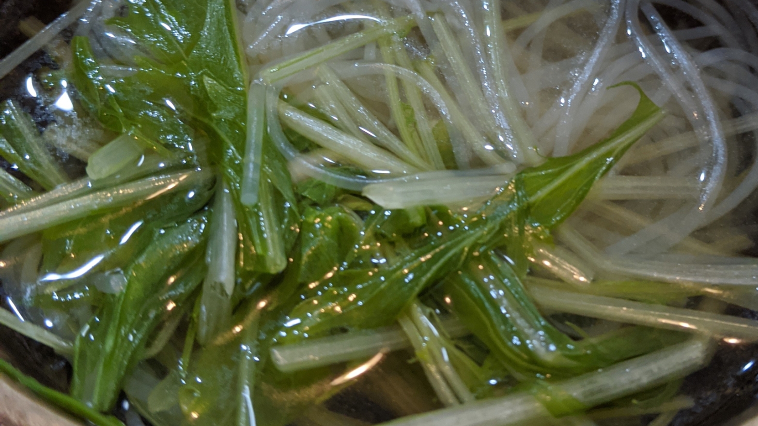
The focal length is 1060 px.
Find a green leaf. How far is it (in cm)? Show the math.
Location: (460, 236)
Edges: (277, 343), (660, 114)
Apparent size = sqrt((660 - 277)**2 + (343 - 114)**2) = 446 px
Actual size ~ 6.0 cm
Depth = focal length * actual size / apparent size = 1060 * 6.0 / 446 = 14.3 cm
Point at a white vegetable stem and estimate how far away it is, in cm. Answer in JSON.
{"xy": [528, 403], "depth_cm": 13.2}
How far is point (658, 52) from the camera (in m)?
0.175
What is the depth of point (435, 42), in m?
0.172
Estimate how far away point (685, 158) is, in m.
0.163
